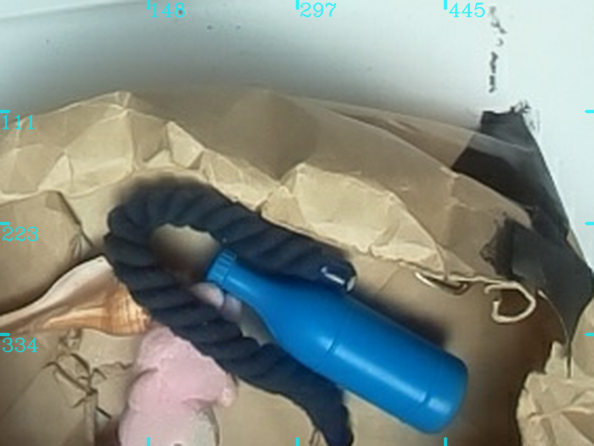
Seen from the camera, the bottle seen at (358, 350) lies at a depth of 28.2 cm.
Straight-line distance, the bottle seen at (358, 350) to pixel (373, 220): 10.8 cm.
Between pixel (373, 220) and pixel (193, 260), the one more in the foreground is pixel (373, 220).
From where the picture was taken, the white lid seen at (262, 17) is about 28.3 cm away.
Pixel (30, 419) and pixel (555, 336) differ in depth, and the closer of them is pixel (555, 336).
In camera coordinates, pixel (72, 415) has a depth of 31.0 cm.
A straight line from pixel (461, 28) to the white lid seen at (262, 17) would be 8.6 cm long.
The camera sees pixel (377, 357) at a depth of 28.3 cm.
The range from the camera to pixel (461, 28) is 29.3 cm.
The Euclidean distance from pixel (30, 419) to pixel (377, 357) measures 15.3 cm.
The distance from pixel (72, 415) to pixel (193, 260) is 9.1 cm.
